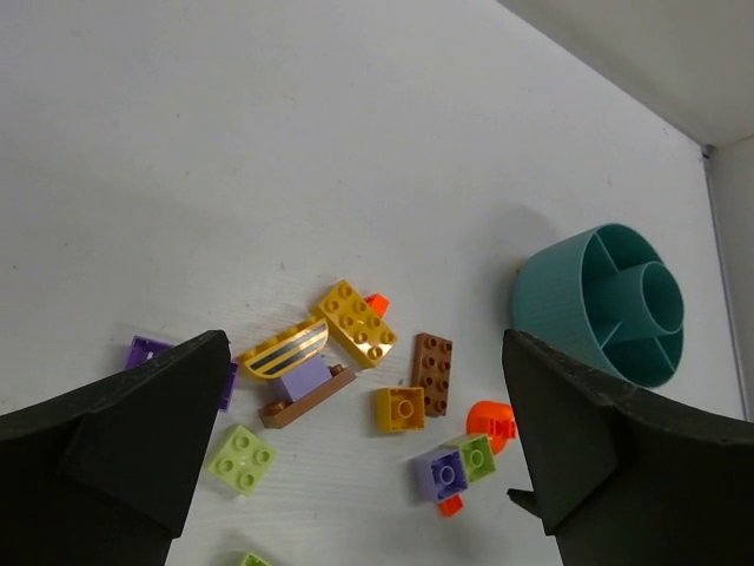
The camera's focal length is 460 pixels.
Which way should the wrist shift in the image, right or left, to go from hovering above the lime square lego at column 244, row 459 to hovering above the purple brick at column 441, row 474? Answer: right
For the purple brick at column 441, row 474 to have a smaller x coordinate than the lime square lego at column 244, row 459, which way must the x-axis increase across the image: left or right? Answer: left
